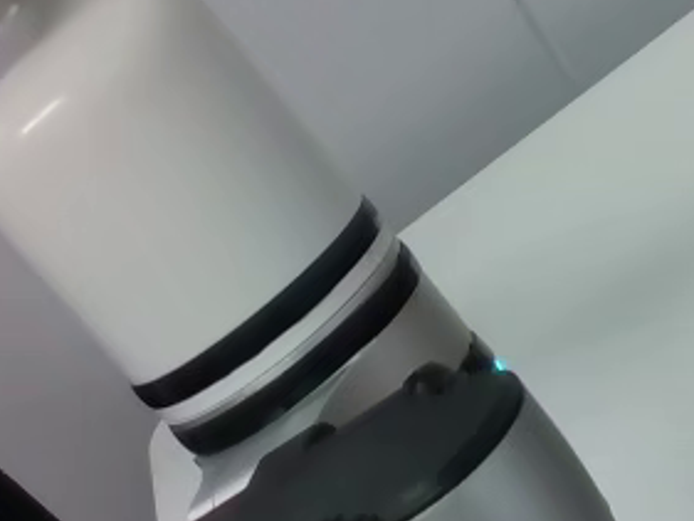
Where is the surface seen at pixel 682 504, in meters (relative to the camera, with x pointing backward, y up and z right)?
(-0.511, -0.086, 0.117)

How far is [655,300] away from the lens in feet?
2.007

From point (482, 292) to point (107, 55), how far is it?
1.470 feet

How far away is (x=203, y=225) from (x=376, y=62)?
0.579 m

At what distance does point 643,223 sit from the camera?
0.660 meters

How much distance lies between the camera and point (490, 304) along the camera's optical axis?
0.695m

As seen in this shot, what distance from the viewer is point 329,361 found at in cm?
28.2

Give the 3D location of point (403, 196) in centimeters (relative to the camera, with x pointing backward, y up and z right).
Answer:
(-88.4, 3.8, 3.3)

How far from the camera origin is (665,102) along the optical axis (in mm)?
728

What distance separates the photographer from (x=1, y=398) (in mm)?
907

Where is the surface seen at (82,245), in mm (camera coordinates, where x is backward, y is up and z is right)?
(-280, 3, -47)

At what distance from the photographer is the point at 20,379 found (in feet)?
2.960

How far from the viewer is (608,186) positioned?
0.704 meters

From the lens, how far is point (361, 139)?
86.5 centimetres

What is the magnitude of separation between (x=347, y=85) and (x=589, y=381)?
1.007 ft

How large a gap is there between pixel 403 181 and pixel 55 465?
0.893ft
